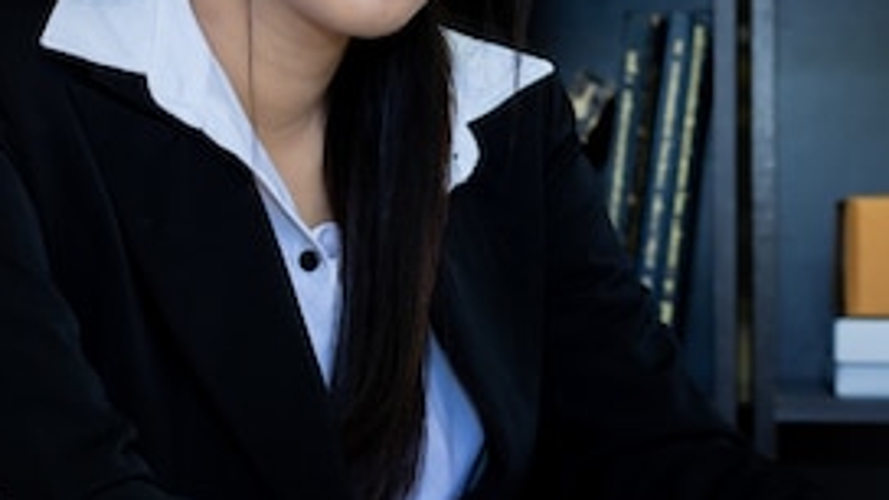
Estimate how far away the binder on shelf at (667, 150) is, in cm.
247.9
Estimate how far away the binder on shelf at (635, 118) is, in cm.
249.8
